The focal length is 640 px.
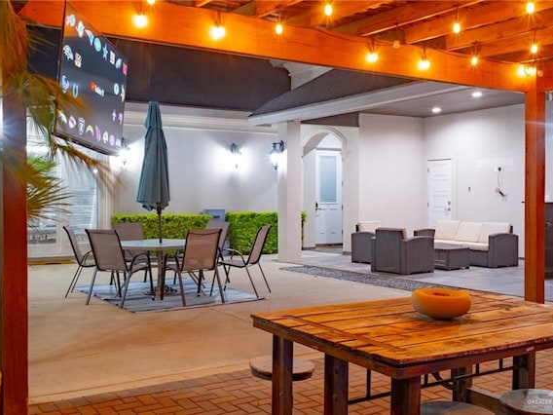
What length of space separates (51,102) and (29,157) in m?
1.10

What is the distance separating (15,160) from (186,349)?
8.43 feet

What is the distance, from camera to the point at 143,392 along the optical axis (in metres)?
4.03

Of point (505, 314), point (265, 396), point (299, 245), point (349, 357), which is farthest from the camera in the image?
point (299, 245)

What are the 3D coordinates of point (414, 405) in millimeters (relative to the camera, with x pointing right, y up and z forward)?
(509, -732, 2371)

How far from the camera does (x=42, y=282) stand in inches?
363

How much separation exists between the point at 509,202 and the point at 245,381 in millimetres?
9646

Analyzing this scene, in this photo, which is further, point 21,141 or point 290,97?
point 290,97

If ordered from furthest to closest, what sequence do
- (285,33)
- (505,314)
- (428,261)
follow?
(428,261) > (285,33) > (505,314)

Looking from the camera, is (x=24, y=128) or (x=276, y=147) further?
(x=276, y=147)

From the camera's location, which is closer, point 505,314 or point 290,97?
point 505,314

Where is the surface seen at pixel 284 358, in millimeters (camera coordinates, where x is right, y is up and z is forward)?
(38, -694, 2955)

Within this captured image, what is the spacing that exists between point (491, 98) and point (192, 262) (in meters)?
7.04

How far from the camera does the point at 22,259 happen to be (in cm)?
357

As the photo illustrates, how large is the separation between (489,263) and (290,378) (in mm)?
8944

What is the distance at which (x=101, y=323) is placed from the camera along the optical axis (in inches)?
243

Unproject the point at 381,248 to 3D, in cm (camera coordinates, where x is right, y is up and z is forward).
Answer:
(172, -68, 1053)

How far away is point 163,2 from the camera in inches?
174

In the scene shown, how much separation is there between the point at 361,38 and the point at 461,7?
2.91 ft

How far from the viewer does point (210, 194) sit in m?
14.1

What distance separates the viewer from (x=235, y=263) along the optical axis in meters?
8.05

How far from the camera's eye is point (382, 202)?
14.0 m

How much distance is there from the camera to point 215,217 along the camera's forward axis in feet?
45.0
